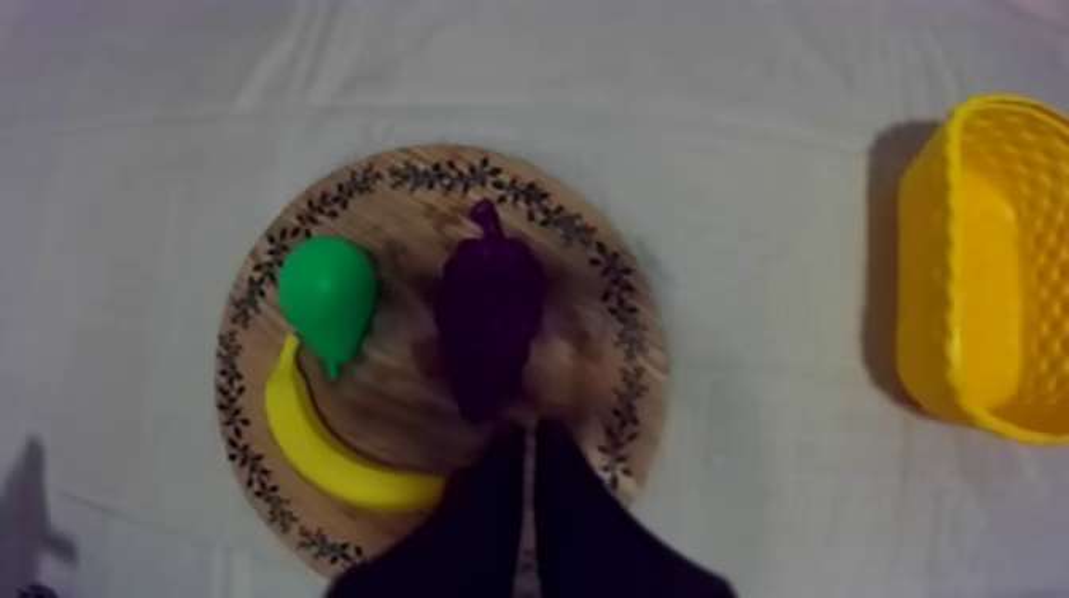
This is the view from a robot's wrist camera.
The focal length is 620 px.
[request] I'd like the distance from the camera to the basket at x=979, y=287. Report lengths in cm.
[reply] About 38.9 cm.
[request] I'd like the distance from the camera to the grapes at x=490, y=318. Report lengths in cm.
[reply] About 34.5 cm.
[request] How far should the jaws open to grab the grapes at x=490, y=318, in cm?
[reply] About 6.5 cm.
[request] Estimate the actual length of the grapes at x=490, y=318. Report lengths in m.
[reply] About 0.110 m.
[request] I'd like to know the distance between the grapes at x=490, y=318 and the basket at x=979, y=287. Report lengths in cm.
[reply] About 36.2 cm.
